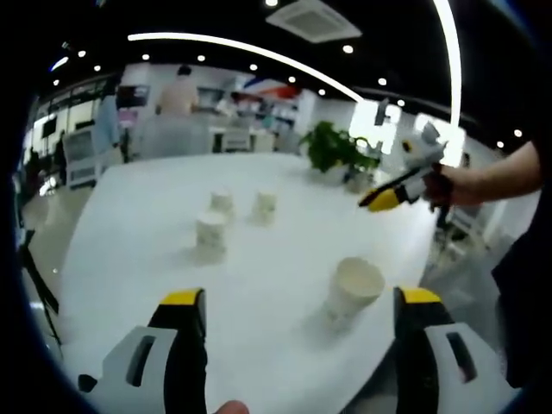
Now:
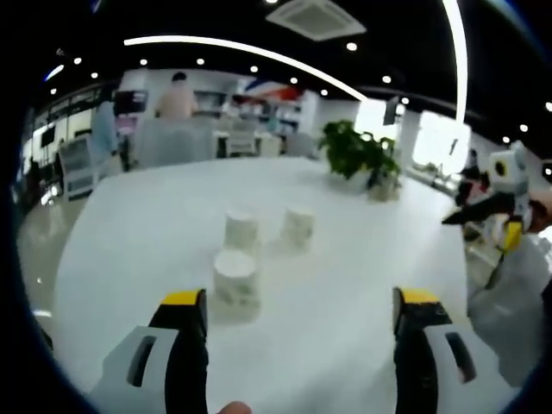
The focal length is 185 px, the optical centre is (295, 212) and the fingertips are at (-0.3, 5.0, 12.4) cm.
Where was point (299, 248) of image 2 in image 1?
[265, 222]
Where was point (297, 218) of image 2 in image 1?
[264, 197]
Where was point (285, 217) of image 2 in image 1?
[256, 198]
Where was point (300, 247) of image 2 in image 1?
[265, 220]
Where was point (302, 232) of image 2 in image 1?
[265, 207]
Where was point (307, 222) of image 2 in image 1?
[269, 200]
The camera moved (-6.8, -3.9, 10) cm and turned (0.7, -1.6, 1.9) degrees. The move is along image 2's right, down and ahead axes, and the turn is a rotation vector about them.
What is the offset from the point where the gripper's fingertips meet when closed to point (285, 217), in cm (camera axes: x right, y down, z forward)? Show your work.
Match in image 1: (256, 198)
Lens distortion: too large to triangulate
Depth ≈ 33.6 cm
Right of the camera = (x - centre x) · depth / focal length = (285 - 295) · 33.6 / 185 = -1.8 cm
Down from the camera = (y - centre y) · depth / focal length = (217 - 212) · 33.6 / 185 = 0.9 cm
Offset = (right, down, depth) - fingertips = (-1.8, 0.9, 33.6) - (-0.3, 5.0, 12.4) = (-1.5, -4.1, 21.2) cm
Would the fingertips close on that exact spot? no
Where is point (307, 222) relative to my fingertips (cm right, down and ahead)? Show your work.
Match in image 1: (269, 200)
Lens distortion: small
Without the rotation = (269, 200) rotated by (-0.7, 1.6, -1.9) degrees = (274, 203)
Parallax in x = 274 - 307 = -33 px
Pixels from centre = 274 - 295 = -21 px
Depth = (focal length · move right - pixels from centre · move ahead) / parallax = (185 · (-6.8) - (-21) · 10) / (-33) = (-1258 - (-210)) / (-33) = -1048 / (-33) = 31.8 cm
Right of the camera = (x - centre x) · depth / focal length = (307 - 295) · 31.8 / 185 = 2.1 cm
Down from the camera = (y - centre y) · depth / focal length = (222 - 212) · 31.8 / 185 = 1.7 cm
Offset = (right, down, depth) - fingertips = (2.1, 1.7, 31.8) - (-0.3, 5.0, 12.4) = (2.4, -3.3, 19.4) cm
Would the fingertips close on that exact spot? no
